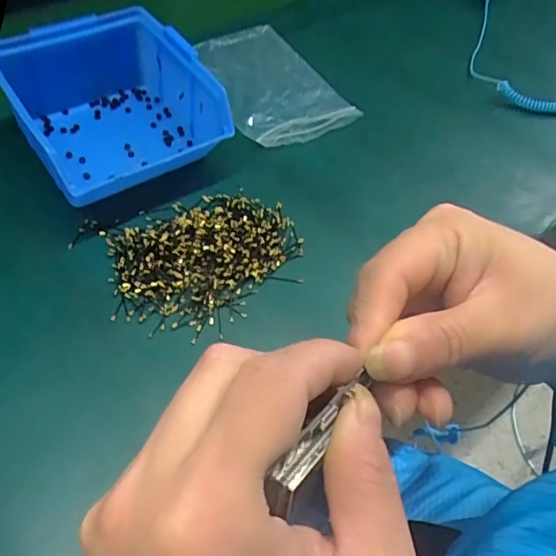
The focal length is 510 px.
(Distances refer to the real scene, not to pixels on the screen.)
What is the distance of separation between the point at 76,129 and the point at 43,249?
0.110 metres

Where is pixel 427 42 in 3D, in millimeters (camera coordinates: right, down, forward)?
(118, -186, 403)

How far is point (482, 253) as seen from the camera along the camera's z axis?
0.578 feet

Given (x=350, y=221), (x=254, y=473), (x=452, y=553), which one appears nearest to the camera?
(x=254, y=473)

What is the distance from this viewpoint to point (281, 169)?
0.387m

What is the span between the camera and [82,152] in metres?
0.379

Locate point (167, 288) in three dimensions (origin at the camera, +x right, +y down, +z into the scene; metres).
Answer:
(-0.070, 0.007, 0.323)

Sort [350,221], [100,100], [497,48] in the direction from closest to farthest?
[350,221], [100,100], [497,48]

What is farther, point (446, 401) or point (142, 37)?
point (142, 37)

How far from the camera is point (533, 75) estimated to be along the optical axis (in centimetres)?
65.4

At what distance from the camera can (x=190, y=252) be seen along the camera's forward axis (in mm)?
333

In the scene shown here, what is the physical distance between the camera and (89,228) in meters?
0.347

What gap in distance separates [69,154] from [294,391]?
12.74 inches

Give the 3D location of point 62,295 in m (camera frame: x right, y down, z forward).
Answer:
(-0.133, 0.011, 0.314)

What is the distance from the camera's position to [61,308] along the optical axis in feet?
1.015

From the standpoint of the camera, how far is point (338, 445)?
0.133 m

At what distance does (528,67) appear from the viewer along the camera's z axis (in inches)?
24.25

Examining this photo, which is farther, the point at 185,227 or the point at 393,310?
the point at 185,227

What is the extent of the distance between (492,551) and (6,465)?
22.5 cm

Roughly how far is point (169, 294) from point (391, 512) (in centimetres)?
22.7

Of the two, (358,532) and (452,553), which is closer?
(358,532)

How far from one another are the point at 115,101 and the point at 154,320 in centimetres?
20.7

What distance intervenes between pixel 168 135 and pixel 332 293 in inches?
7.06
